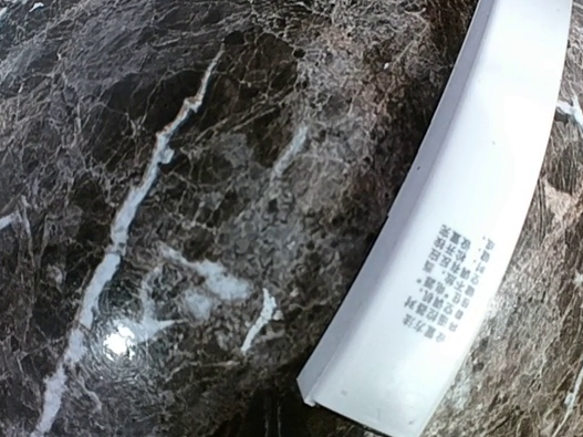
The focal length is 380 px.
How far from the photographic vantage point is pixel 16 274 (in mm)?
95

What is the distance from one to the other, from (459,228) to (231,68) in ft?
0.256

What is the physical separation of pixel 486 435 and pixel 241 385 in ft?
0.277

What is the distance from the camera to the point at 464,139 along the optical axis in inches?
3.29

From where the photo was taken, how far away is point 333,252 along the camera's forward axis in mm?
104

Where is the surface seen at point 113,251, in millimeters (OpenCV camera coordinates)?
(-50, 10, 99)

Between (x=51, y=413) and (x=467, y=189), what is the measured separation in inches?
5.31

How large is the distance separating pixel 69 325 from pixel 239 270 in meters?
0.054

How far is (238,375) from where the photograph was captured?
9.9cm

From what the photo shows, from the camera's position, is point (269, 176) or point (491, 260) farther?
point (269, 176)

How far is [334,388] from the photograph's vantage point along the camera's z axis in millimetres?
76

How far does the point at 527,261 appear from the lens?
10.9 cm

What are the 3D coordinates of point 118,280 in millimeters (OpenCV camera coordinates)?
(-48, 18, 98)

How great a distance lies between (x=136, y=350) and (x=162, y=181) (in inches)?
1.92

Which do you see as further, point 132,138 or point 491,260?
point 132,138

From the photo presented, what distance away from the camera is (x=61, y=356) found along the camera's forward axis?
0.310 feet

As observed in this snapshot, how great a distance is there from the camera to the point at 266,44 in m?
0.109

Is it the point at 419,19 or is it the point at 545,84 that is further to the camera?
the point at 419,19

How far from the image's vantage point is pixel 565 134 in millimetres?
116

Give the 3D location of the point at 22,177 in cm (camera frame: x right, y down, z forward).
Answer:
(-8.4, -1.2, 9.8)
